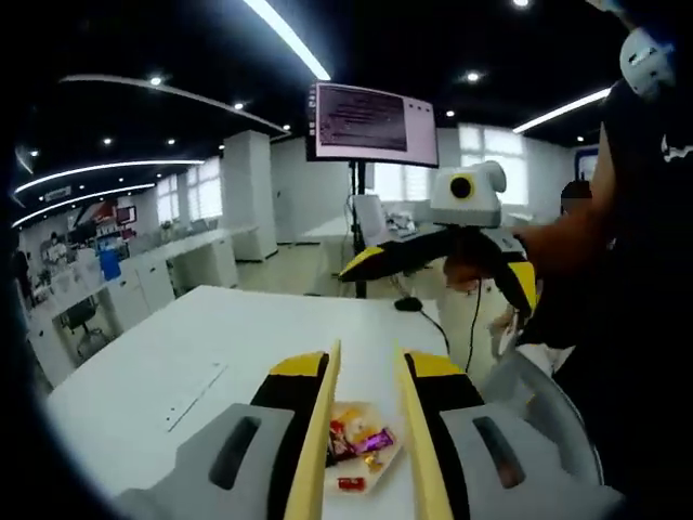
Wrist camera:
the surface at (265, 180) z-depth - 4.13m
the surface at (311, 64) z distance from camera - 1.63m
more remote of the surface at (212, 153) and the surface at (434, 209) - the surface at (212, 153)
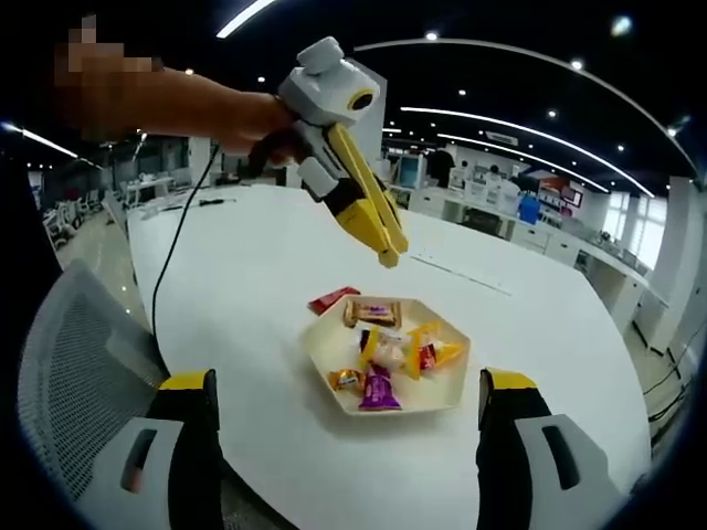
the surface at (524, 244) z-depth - 1.84m
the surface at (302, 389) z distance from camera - 0.23m
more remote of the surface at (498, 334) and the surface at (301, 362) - the surface at (498, 334)
